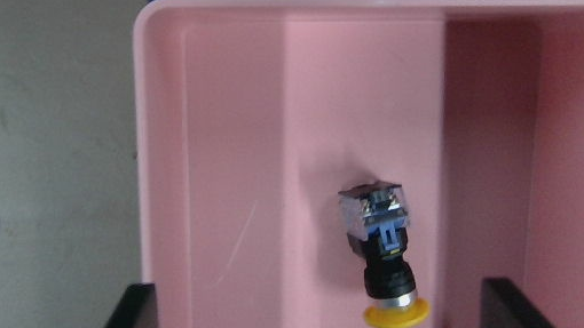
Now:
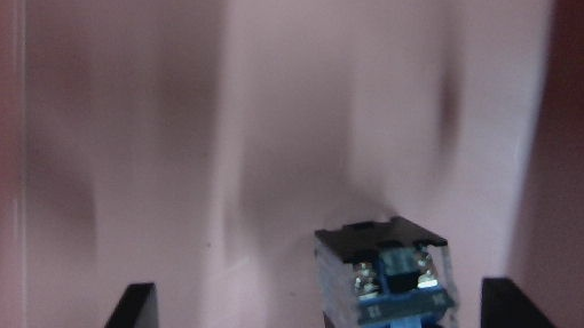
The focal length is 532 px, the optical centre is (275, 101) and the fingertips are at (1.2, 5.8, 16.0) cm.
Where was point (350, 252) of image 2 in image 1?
[357, 194]
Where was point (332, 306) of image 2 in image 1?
[350, 225]
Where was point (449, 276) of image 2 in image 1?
[404, 202]
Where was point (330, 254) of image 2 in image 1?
[347, 198]
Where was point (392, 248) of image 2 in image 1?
[376, 191]
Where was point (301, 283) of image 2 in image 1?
[333, 220]
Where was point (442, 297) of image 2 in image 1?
[402, 211]
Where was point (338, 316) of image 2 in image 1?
[354, 228]
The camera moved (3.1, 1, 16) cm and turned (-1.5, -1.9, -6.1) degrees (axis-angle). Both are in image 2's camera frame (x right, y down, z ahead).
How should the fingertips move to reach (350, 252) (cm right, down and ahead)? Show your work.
Match in image 1: (357, 194)
Lens distortion: small
Corrected for the turn = (357, 194) rotated by (1.5, 1.9, 6.1) degrees = (365, 189)
Parallax in y = 189 - 252 = -63 px
Pixels from centre = 189 - 101 = 88 px
Depth = (focal length * move down - pixels from centre * move ahead) / parallax = (532 * 1 - 88 * 16) / (-63) = (532 - 1408) / (-63) = -876 / (-63) = 13.9 cm
Right of the camera = (x - centre x) * depth / focal length = (350 - 275) * 13.9 / 532 = 2.0 cm
Down from the camera = (y - centre y) * depth / focal length = (252 - 101) * 13.9 / 532 = 3.9 cm
From the fingertips = (right, down, depth) - fingertips = (2.0, 3.9, 13.9) - (1.2, 5.8, 16.0) = (0.8, -1.9, -2.1) cm
Between the fingers? no
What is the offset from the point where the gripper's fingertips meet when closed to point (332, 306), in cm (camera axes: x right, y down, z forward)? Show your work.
Match in image 1: (350, 225)
Lens distortion: small
Corrected for the turn = (350, 225) rotated by (1.5, 1.9, 6.1) degrees = (355, 219)
Parallax in y = 219 - 306 = -87 px
Pixels from centre = 219 - 101 = 118 px
Depth = (focal length * move down - pixels from centre * move ahead) / parallax = (532 * 1 - 118 * 16) / (-87) = (532 - 1888) / (-87) = -1356 / (-87) = 15.6 cm
Right of the camera = (x - centre x) * depth / focal length = (332 - 275) * 15.6 / 532 = 1.7 cm
Down from the camera = (y - centre y) * depth / focal length = (306 - 101) * 15.6 / 532 = 6.0 cm
From the fingertips = (right, down, depth) - fingertips = (1.7, 6.0, 15.6) - (1.2, 5.8, 16.0) = (0.5, 0.2, -0.4) cm
Between the fingers? yes
